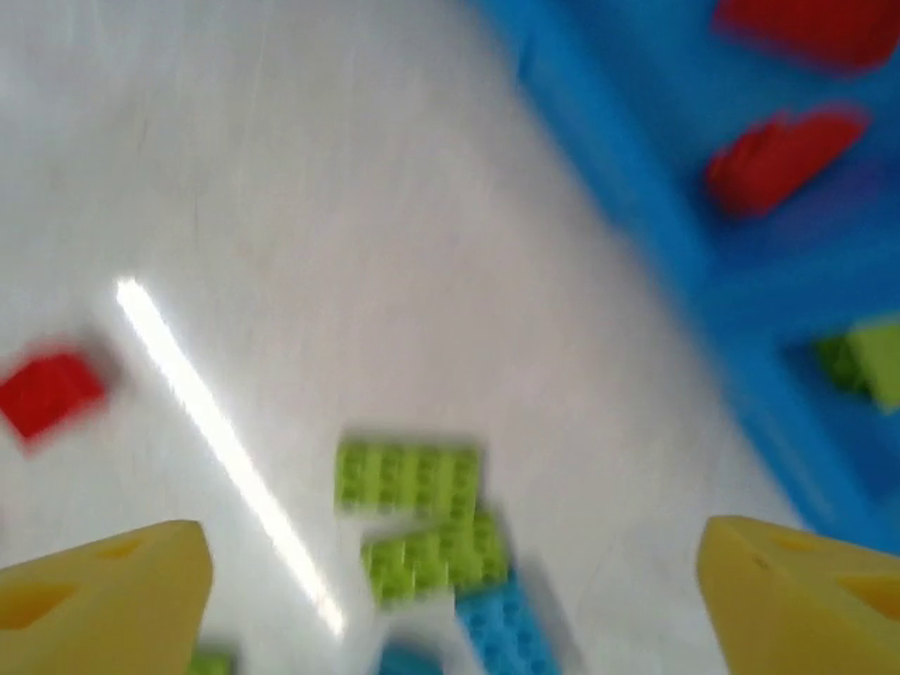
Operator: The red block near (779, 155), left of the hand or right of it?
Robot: right
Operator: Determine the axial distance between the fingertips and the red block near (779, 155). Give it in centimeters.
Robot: 14.7 centimeters
